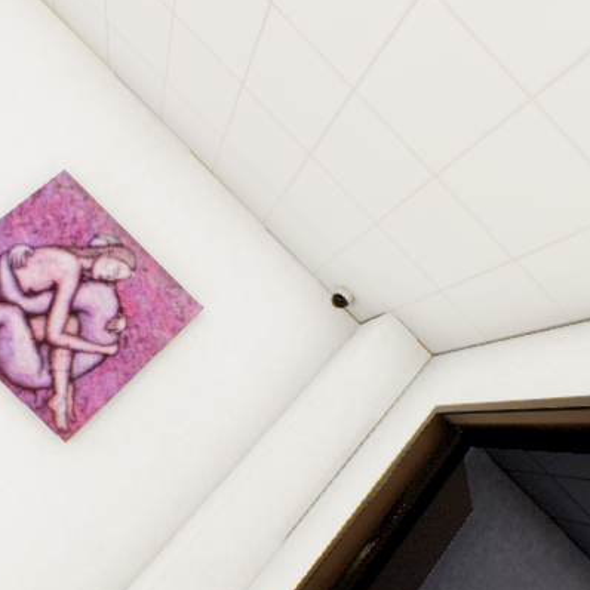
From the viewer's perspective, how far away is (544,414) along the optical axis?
6.20 feet

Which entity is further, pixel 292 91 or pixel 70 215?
pixel 70 215

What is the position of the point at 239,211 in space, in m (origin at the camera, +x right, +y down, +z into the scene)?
(-0.41, -0.57, 3.40)

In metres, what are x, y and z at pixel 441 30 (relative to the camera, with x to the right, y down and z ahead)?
(0.47, -0.87, 1.79)

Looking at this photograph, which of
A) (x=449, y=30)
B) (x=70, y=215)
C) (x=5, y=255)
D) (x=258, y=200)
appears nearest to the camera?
(x=449, y=30)

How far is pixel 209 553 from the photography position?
236 centimetres

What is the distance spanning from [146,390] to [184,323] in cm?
49

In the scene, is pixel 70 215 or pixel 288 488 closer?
pixel 288 488

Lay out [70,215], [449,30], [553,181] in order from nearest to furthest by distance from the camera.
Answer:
[449,30], [553,181], [70,215]

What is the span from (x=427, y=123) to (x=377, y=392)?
1559 millimetres

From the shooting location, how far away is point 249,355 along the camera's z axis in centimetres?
315

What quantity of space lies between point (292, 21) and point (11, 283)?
6.76 feet

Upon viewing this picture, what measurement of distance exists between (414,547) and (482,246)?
157 centimetres

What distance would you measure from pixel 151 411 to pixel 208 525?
0.80m

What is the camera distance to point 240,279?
129 inches

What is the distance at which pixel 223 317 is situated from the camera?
3153 millimetres

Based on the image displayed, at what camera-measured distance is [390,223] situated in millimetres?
2575

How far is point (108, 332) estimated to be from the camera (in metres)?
2.81

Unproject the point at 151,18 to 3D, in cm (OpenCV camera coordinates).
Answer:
(-80, -149, 270)

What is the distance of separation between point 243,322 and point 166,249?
0.71 metres

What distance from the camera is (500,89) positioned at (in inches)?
70.6

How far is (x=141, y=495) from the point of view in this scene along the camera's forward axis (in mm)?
2674
